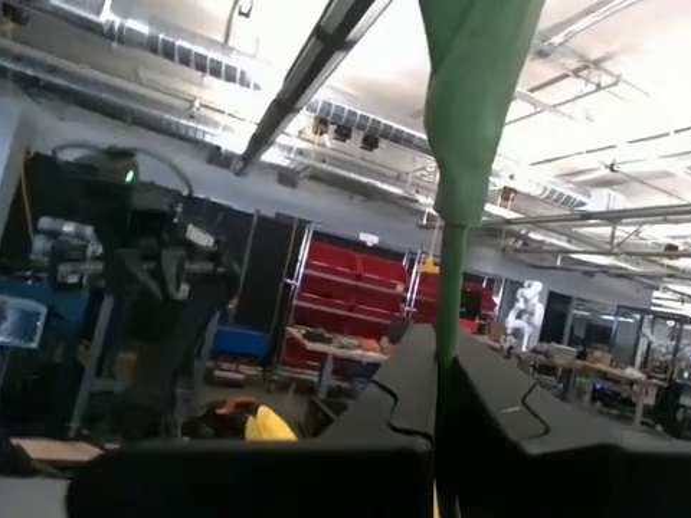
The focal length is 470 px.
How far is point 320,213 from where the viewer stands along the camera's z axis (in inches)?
201.32

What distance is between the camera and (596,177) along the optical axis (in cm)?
502.7

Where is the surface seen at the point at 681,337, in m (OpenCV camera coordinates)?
(3.623, 0.847, 4.643)

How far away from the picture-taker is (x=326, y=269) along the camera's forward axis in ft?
14.70

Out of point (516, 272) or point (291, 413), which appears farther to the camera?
point (516, 272)

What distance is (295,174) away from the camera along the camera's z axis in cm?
519.4

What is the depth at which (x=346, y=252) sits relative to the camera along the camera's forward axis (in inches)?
180.29

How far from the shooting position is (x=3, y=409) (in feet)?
8.32

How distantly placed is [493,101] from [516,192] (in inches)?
219.36

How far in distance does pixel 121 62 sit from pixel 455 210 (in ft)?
17.09

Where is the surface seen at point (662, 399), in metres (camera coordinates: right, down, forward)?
(3.400, 1.507, 4.629)

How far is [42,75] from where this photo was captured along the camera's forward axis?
4398 millimetres

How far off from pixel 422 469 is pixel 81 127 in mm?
5506

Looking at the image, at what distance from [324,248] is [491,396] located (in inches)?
176.15

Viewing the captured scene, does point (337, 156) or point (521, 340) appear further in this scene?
point (337, 156)

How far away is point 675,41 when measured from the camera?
2.92 m

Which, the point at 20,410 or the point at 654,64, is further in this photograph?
the point at 654,64

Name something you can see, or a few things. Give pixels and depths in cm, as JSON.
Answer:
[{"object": "green stem", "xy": [455, 187], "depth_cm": 8.8}]
